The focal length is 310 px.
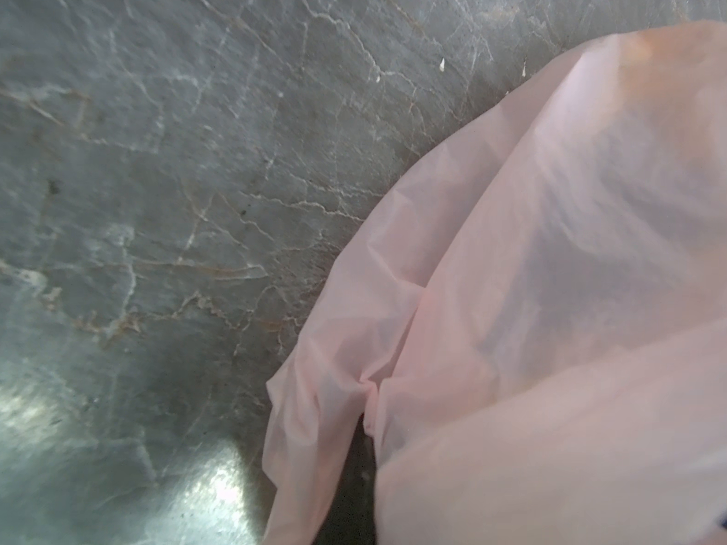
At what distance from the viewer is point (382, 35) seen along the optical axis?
0.108 meters

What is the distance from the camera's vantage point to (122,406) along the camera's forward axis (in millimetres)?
88

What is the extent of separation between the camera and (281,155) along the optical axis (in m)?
0.098

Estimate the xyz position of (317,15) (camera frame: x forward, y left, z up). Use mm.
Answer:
(97, 15, 77)

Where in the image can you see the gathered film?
[560, 281]

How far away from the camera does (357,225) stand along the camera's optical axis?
0.113 metres

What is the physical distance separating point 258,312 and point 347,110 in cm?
7.0

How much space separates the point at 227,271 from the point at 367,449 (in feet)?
0.206

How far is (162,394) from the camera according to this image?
0.092 m

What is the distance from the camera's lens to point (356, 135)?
4.26 inches

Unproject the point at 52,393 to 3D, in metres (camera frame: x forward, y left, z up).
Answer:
(0.081, 0.075, -0.027)

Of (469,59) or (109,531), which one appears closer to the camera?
(109,531)

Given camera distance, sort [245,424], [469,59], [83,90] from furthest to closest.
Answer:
[469,59] > [245,424] > [83,90]

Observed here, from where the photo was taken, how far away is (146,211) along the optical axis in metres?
0.084

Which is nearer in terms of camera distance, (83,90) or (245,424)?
(83,90)

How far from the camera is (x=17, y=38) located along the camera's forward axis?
6.9 centimetres

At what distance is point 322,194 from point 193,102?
1.68 inches

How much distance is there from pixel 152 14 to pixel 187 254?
5.8 cm
